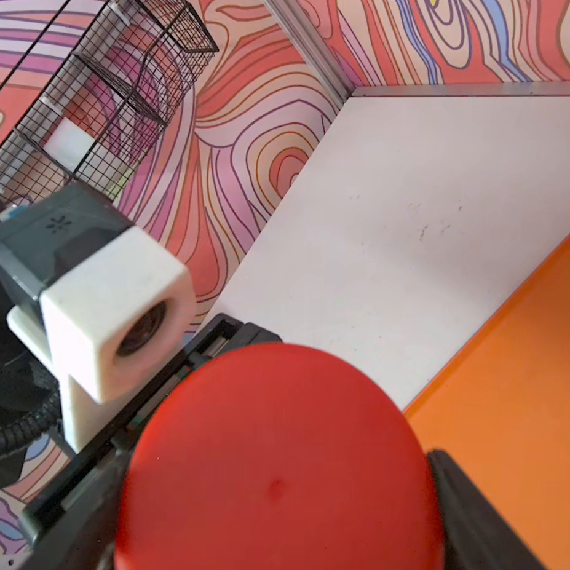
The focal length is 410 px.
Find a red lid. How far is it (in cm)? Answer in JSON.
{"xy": [277, 505], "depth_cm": 7.3}
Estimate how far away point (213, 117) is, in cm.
74.1
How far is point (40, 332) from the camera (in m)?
0.12
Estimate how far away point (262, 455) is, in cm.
7.8
